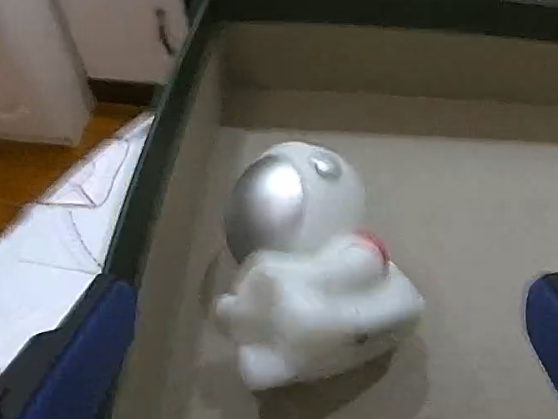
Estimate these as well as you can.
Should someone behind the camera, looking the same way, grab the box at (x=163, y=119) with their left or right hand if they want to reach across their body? right
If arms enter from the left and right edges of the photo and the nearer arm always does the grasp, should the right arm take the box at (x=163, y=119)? no
